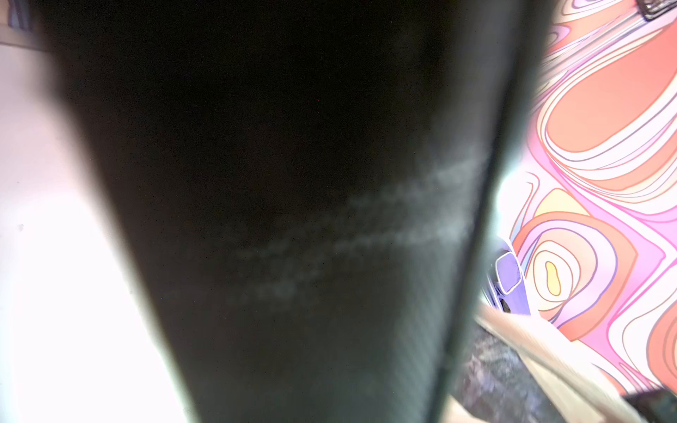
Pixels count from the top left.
the surface at <592, 218> depth value (centimeters): 63.0
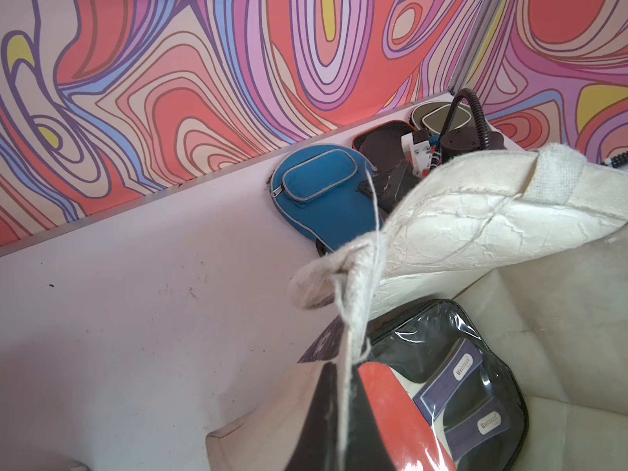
the surface at <42, 83> depth value (centimeters): 36.9
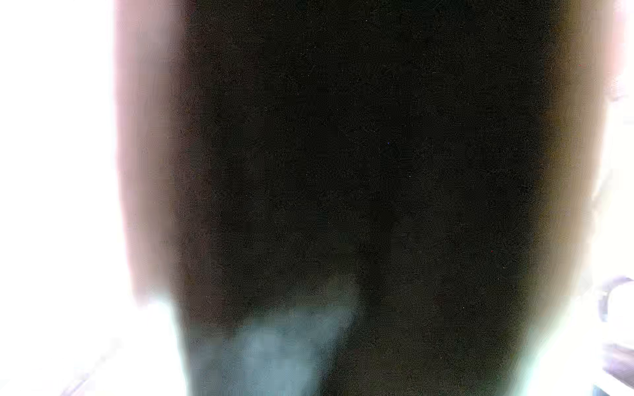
the surface at <343, 373> depth value (centimeters): 6.2
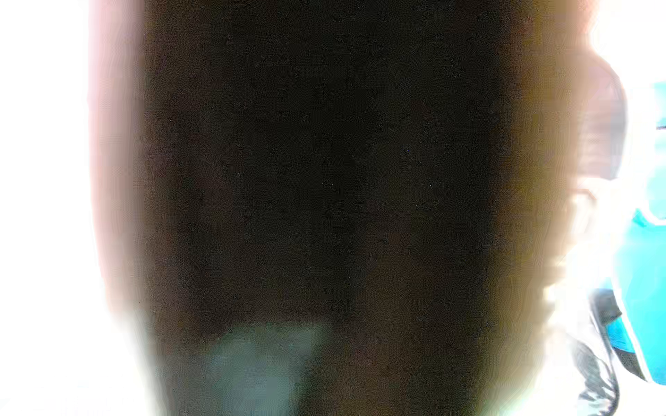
the surface at <552, 303> depth value (centimeters): 11.3
